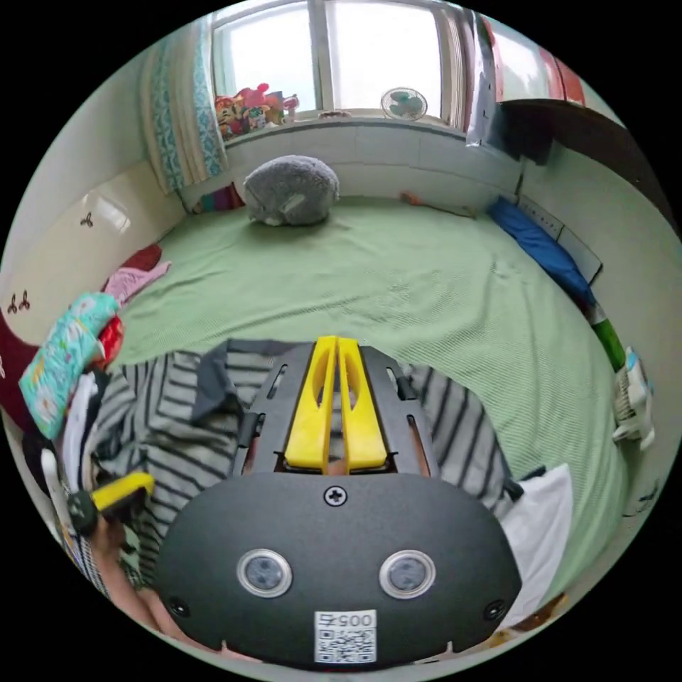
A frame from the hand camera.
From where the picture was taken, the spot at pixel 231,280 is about 0.520 meters away.
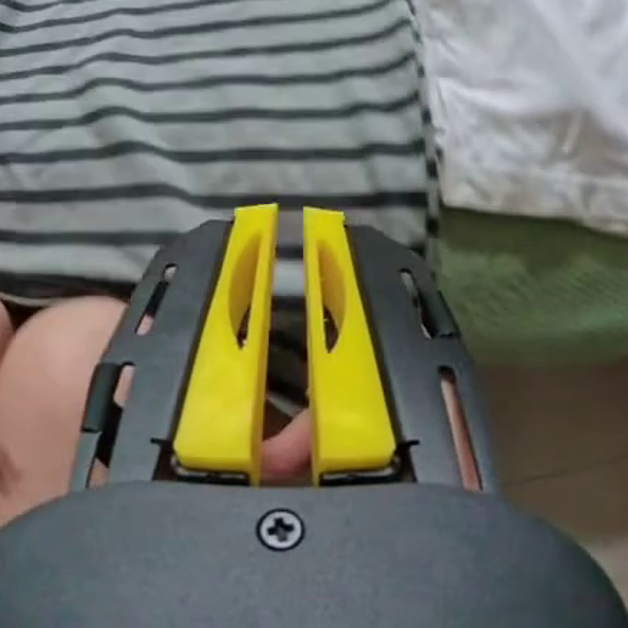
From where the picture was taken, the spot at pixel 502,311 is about 0.292 meters away.
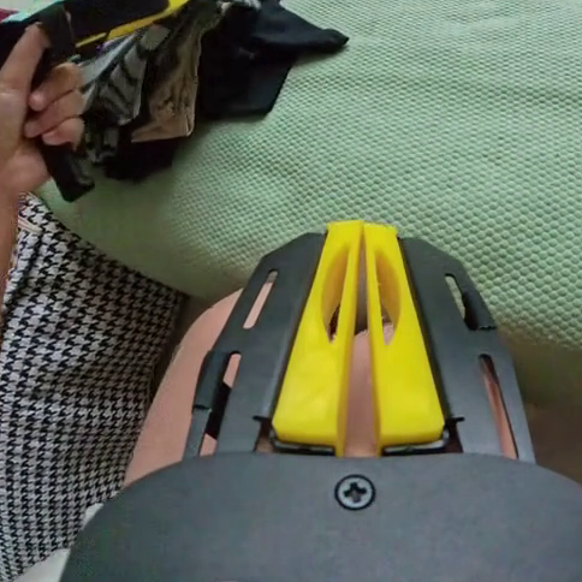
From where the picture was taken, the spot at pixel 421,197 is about 0.251 meters away.
